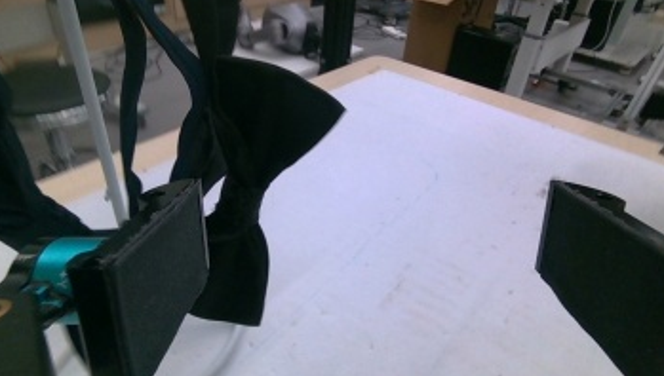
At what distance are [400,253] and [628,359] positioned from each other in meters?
0.241

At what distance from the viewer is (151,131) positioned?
1665 mm

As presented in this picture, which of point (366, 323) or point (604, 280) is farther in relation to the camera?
point (366, 323)

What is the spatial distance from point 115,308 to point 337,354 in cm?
20.0

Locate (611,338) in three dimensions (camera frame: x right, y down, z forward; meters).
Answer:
(0.052, 0.028, 0.076)

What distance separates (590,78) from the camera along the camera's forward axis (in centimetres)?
240.3

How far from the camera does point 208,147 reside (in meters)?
0.149

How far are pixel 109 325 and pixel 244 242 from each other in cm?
10.4

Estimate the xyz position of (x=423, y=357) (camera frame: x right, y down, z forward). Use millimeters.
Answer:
(54, 100, 244)

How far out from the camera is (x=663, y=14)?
10.997ft

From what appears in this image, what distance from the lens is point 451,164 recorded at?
420 mm

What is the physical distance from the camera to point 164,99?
6.232 feet

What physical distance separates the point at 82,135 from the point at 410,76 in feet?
4.360

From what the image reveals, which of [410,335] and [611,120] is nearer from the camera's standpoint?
[410,335]

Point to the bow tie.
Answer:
[246,181]

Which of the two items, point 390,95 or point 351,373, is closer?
point 351,373

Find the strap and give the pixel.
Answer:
(132, 67)

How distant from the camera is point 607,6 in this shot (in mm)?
2628

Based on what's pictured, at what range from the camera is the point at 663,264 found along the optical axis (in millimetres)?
65
